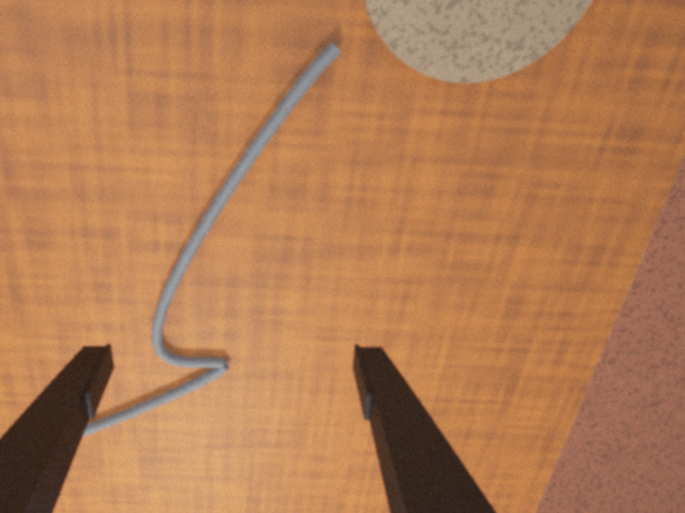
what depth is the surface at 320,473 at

32.8 cm

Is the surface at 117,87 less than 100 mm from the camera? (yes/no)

No

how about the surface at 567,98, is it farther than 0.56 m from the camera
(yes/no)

No

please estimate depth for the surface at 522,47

23.2 cm

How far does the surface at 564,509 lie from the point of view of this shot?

132.3 cm

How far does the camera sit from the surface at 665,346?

114.2 cm

